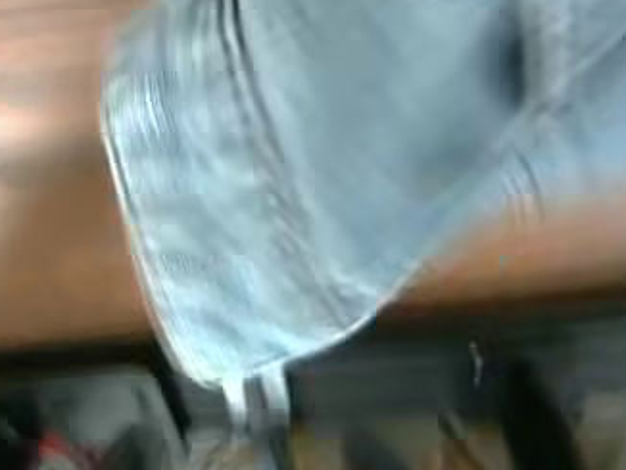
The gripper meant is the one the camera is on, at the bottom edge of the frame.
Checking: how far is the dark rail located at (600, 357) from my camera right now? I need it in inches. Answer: Depth: 10.1 inches.
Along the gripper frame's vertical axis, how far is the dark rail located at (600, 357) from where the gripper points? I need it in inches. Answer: It's 3.4 inches down.
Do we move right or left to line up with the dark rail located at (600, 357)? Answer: Hmm, right.
